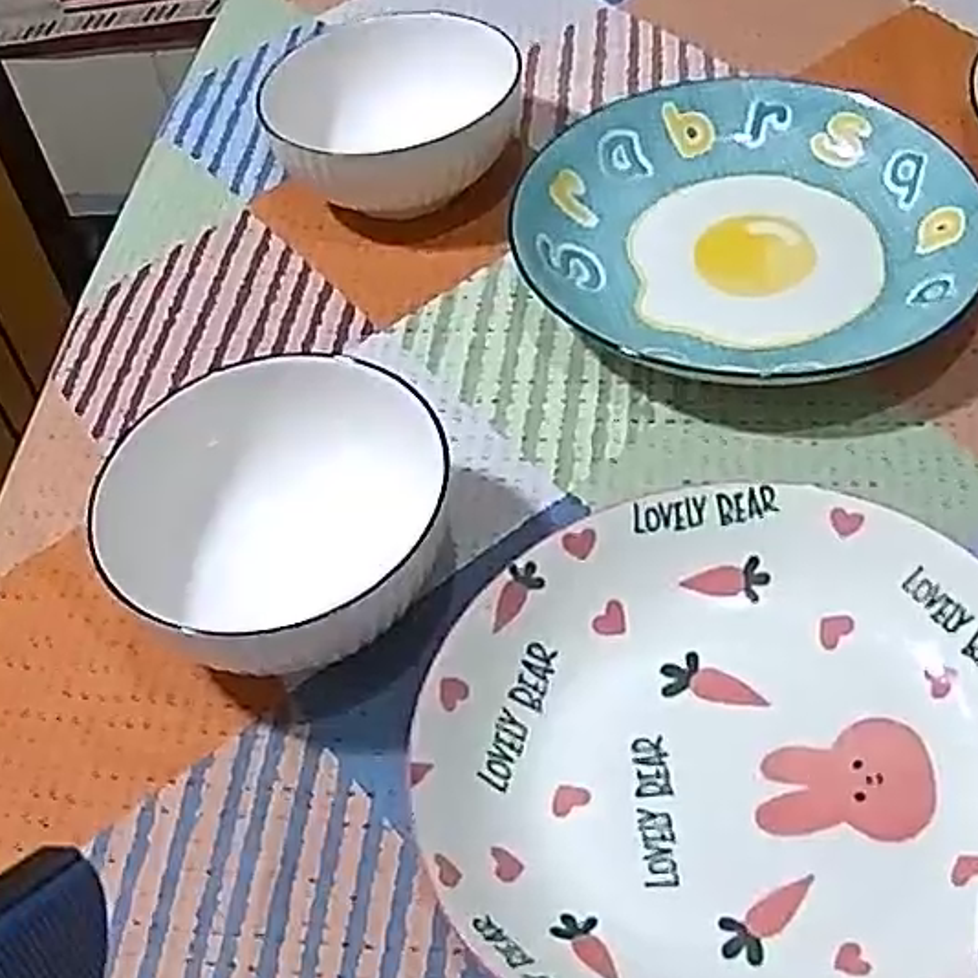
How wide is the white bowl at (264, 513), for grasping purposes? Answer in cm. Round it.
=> Just about 12 cm.
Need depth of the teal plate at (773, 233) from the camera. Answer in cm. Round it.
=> 57 cm, roughly.
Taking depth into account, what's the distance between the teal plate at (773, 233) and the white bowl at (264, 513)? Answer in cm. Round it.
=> They're about 25 cm apart.
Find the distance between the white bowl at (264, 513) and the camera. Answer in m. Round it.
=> The depth is 0.49 m.
